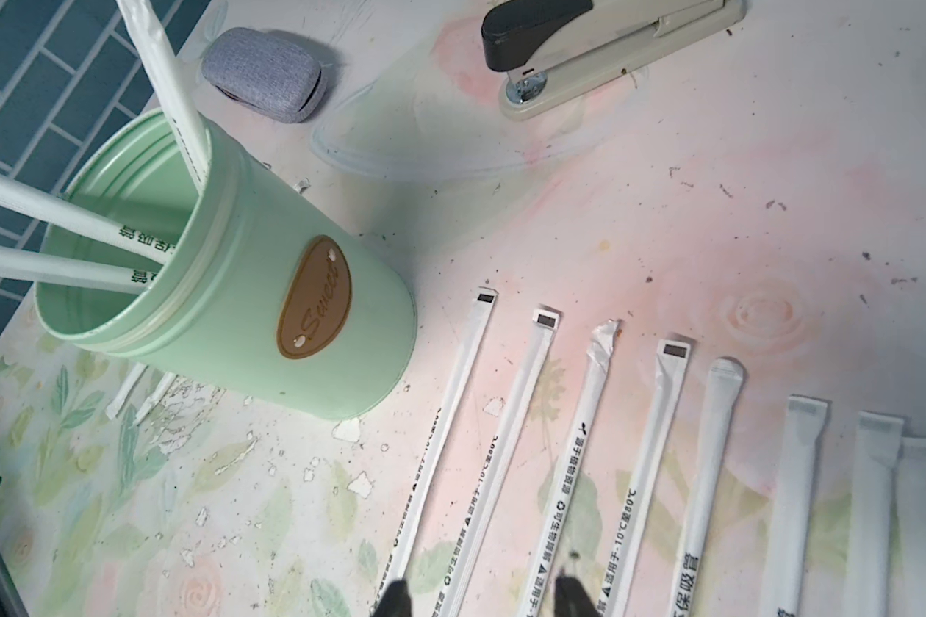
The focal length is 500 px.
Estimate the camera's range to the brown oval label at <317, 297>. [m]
Approximately 0.237 meters.

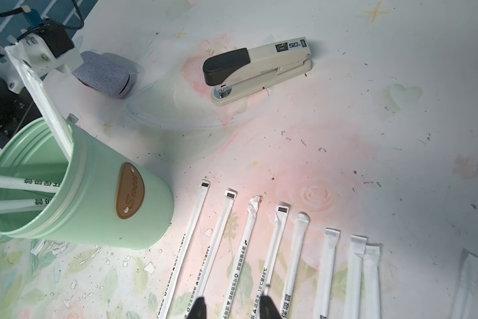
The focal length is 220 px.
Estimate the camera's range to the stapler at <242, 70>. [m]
Approximately 0.306 meters.

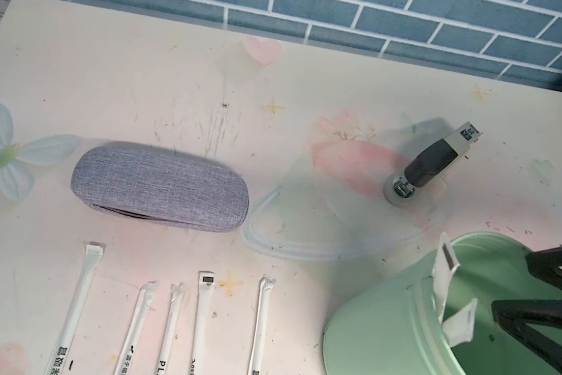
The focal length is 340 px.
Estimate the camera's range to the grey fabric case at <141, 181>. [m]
Approximately 0.313 meters.

